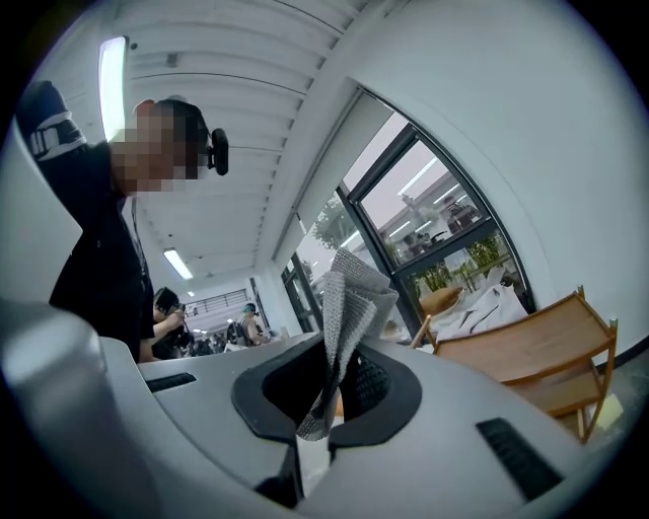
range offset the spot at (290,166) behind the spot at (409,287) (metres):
0.5
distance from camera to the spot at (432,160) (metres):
0.9
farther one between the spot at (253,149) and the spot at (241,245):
spot at (241,245)
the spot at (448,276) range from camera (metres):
1.0
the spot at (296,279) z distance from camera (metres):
2.9
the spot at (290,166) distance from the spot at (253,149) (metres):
0.5
